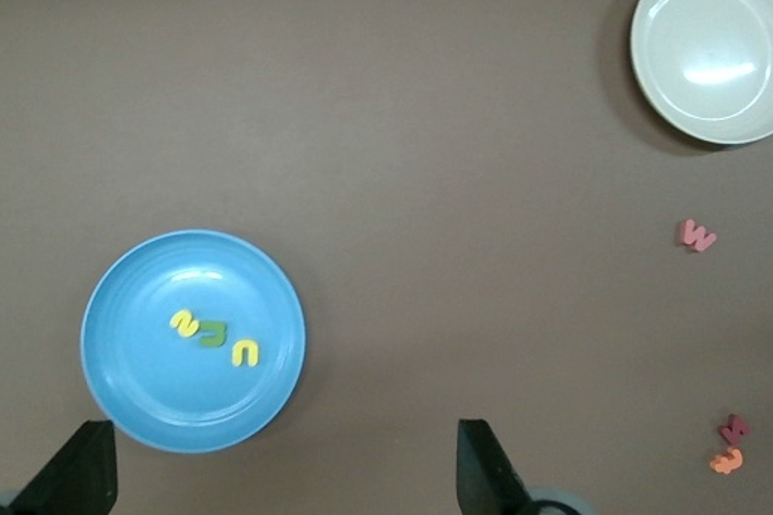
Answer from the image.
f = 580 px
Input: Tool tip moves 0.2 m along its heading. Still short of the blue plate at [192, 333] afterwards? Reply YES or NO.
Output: YES.
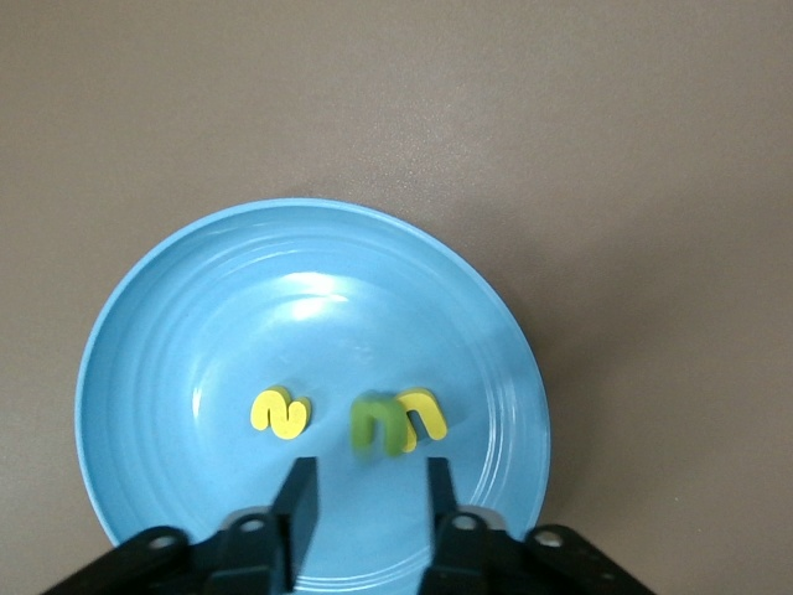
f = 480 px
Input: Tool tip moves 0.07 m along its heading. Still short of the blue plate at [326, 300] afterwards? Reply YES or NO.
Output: NO.
